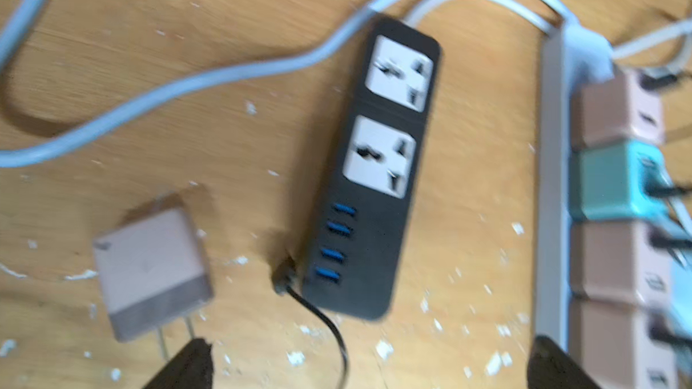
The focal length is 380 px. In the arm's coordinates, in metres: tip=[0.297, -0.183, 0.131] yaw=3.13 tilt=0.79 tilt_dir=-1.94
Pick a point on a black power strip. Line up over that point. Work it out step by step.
Black power strip: at (369, 177)
Spot straight below the gripper: (290, 300)
Error right in the picture ~ 0.036 m
Error up in the picture ~ 0.057 m
Picture right, in the arm's axes = (cos(yaw), sin(yaw)) = (cos(3.13), sin(3.13)) = (-1.000, 0.012)
Picture up, in the arm's axes = (-sin(yaw), cos(yaw)) = (-0.012, -1.000)
Move = error right * picture right + error up * picture up = 0.036 * (-1.000, 0.012) + 0.057 * (-0.012, -1.000) = (-0.037, -0.057) m
Goal = tip + move = (0.297, -0.183) + (-0.037, -0.057) = (0.260, -0.240) m
Distance to move = sqrt((-0.037)**2 + (-0.057)**2) = 0.068 m
Lined up to begin with (within 0.02 m)? 0.068 >= 0.02, so no
